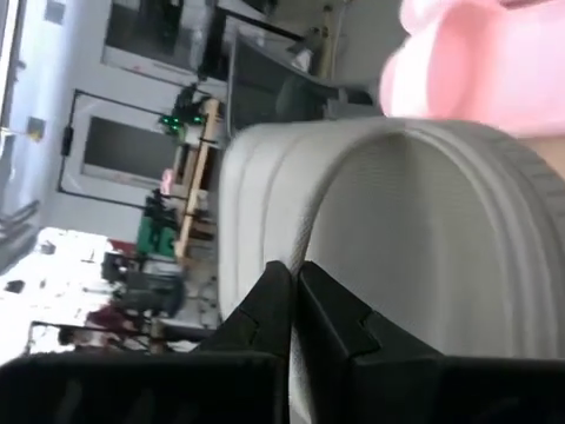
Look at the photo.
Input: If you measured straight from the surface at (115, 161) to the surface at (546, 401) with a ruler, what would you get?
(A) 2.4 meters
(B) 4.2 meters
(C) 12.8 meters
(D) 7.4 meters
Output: (B)
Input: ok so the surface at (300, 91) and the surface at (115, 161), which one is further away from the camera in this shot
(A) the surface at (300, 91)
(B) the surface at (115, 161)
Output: (B)
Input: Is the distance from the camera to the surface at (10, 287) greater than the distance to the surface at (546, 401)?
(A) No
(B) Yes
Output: (B)
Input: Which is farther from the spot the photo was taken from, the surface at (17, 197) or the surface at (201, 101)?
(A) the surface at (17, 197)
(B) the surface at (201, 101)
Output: (A)
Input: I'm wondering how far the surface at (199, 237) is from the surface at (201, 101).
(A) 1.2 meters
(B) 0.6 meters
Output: (A)
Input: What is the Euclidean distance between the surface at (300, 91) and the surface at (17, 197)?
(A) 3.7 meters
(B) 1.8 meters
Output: (A)
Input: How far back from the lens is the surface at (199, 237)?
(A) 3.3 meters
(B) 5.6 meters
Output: (A)
